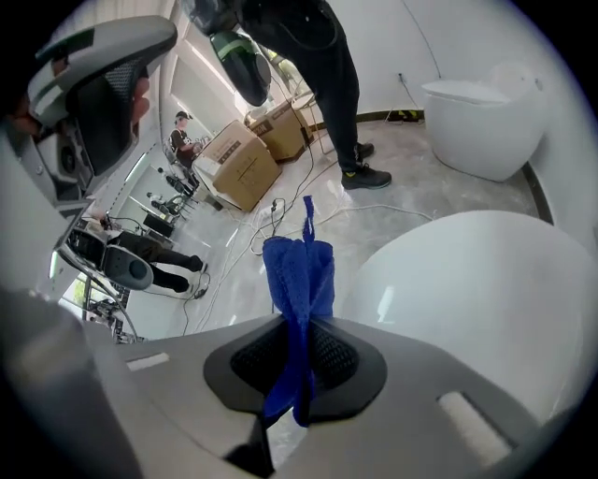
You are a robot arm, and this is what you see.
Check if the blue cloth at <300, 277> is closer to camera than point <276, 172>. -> yep
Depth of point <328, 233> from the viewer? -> 30.3 in
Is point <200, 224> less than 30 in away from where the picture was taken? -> nope
